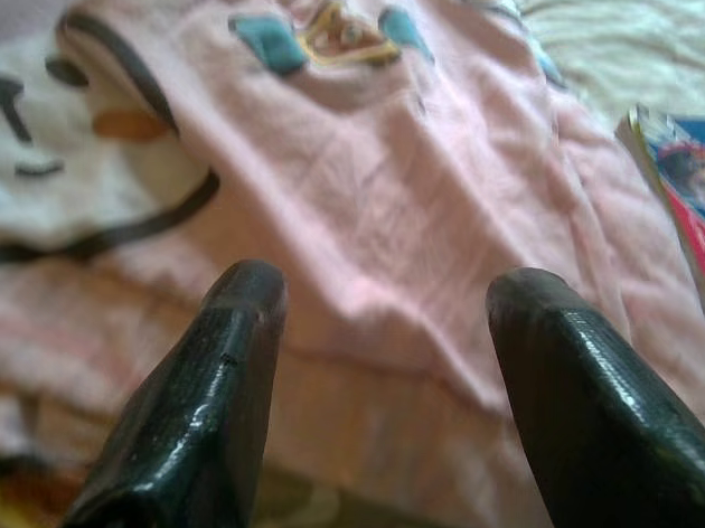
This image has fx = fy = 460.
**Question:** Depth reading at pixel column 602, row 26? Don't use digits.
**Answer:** fifteen inches

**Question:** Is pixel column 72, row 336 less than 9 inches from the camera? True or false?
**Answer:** true

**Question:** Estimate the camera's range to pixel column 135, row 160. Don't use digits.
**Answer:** eight inches

